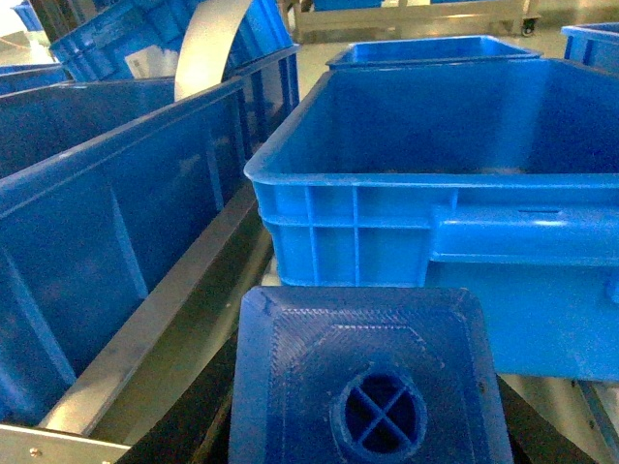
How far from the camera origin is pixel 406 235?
0.735 ft

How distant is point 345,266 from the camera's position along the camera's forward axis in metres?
0.25

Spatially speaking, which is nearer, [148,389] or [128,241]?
[148,389]

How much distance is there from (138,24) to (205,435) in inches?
29.20

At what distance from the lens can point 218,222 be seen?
0.50 meters

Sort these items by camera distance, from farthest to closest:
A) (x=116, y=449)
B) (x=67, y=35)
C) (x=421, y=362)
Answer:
(x=67, y=35), (x=116, y=449), (x=421, y=362)

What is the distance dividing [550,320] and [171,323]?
11.44 inches

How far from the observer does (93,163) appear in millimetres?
304

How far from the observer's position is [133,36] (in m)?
0.67

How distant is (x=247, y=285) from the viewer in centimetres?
43.5

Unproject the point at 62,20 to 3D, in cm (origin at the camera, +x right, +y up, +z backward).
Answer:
(-55.4, 47.5, -89.7)

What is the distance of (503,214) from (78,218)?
290mm

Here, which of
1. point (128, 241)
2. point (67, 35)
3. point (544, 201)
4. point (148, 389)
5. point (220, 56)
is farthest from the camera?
point (67, 35)

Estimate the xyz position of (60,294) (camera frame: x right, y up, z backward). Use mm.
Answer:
(-180, -46, -284)

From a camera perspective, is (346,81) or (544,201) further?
(346,81)

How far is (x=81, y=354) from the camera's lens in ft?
1.00

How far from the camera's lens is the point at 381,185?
207 mm

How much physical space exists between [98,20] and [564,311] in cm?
76.8

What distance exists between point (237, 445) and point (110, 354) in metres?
0.29

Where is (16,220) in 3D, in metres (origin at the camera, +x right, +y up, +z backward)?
(-0.183, 0.007, -0.247)

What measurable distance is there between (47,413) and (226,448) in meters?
0.28

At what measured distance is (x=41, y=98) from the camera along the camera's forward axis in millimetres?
645

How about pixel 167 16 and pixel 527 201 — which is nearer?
pixel 527 201
